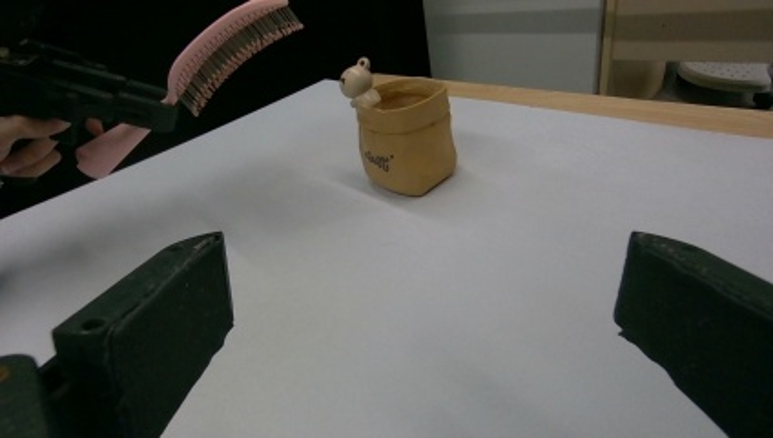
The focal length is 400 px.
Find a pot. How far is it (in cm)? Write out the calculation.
Position in the image: (407, 137)
Endpoints: (360, 142), (451, 133)
Size in the image = √((451 - 360)² + (142 - 133)²) = 91 px
True size ≈ 7.4 cm
Depth = focal length × true size / size in the image = 400 × 7.4 / 91 = 32.5 cm
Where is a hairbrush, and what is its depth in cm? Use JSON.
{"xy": [232, 46], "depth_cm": 30.4}
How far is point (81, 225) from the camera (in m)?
0.422
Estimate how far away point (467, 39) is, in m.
1.587
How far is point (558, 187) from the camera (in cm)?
29.8
